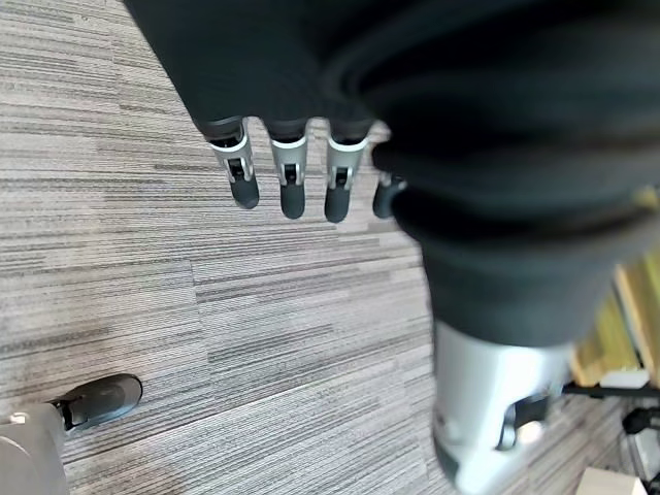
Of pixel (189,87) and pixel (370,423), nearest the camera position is pixel (189,87).
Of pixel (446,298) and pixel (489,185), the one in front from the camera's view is pixel (489,185).
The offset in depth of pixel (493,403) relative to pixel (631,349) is -771 mm.
